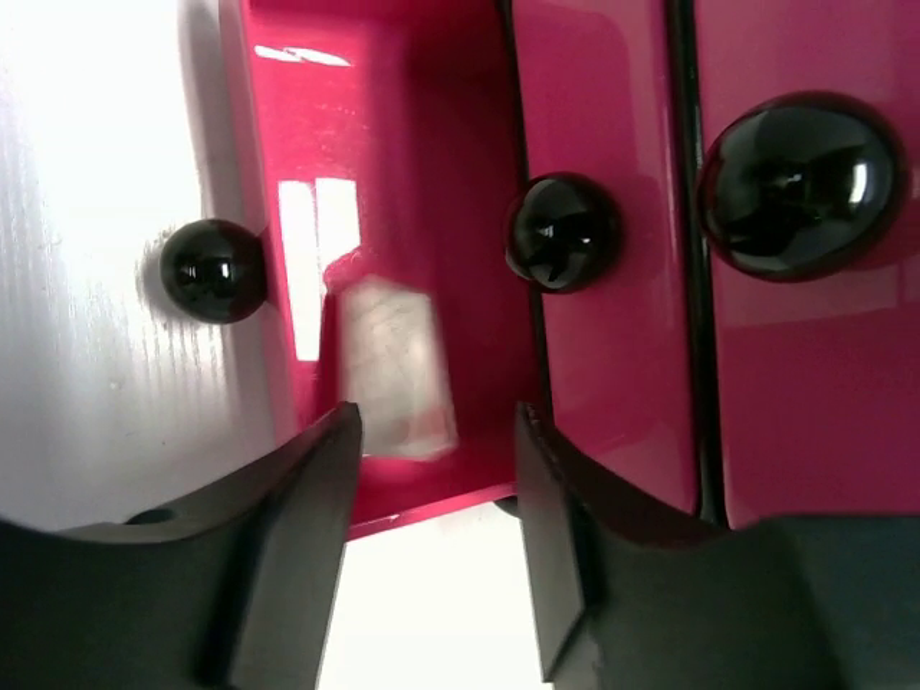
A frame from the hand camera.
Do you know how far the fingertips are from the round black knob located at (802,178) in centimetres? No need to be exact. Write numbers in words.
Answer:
ten centimetres
